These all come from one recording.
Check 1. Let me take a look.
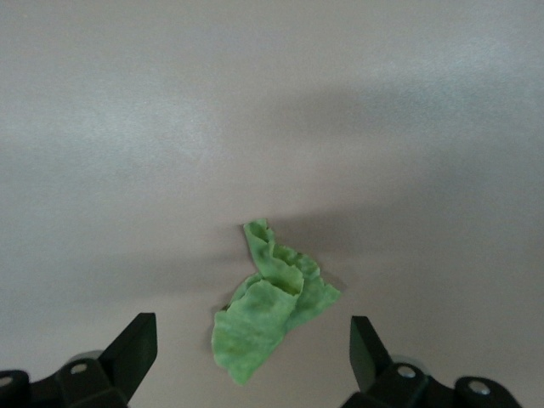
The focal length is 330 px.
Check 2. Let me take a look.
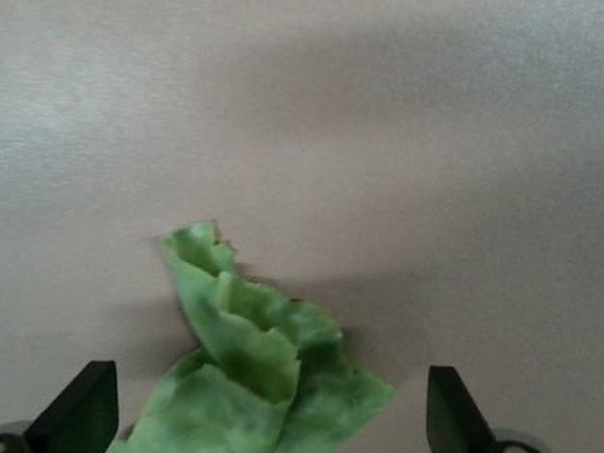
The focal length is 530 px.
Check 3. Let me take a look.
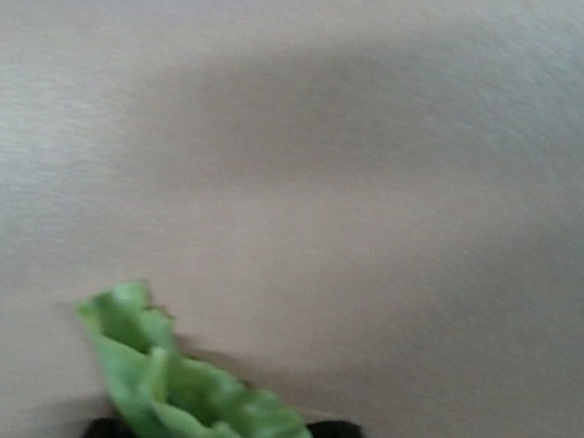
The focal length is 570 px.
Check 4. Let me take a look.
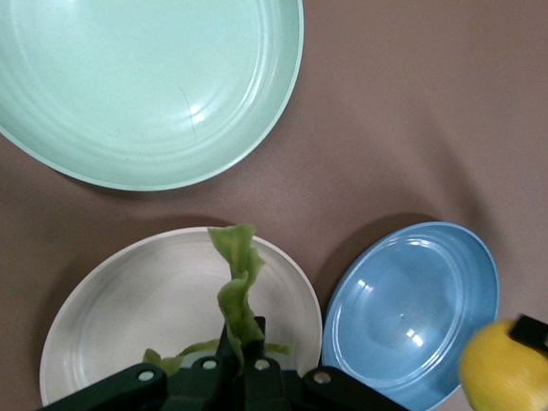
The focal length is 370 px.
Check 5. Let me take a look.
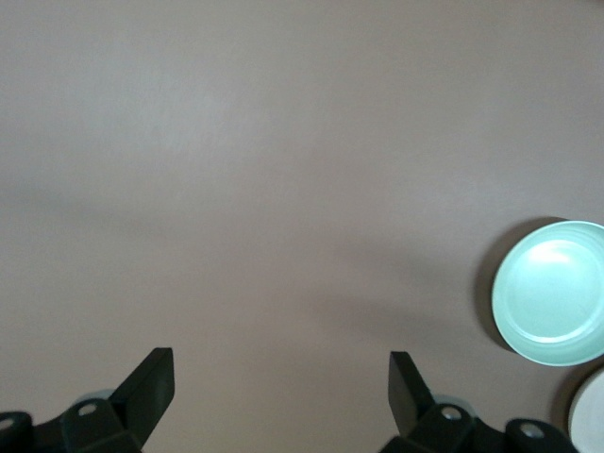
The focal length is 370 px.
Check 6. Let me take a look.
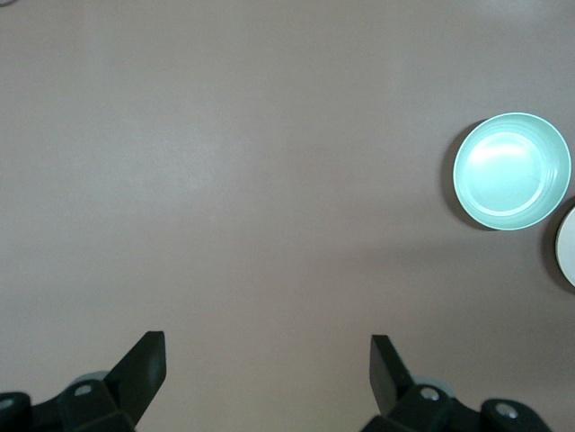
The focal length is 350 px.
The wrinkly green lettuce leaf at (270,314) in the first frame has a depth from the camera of 24.6 centimetres.
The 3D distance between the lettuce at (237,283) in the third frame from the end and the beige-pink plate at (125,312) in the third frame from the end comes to 14.6 centimetres.
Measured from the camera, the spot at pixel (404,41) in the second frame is 16.1 centimetres away.
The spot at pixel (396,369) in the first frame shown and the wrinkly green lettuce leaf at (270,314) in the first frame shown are 14.8 centimetres apart.
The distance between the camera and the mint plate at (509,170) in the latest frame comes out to 60.5 centimetres.
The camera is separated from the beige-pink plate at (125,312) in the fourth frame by 24.4 centimetres.
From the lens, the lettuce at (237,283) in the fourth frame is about 13.5 centimetres away.
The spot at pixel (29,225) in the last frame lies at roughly 63.6 centimetres from the camera.
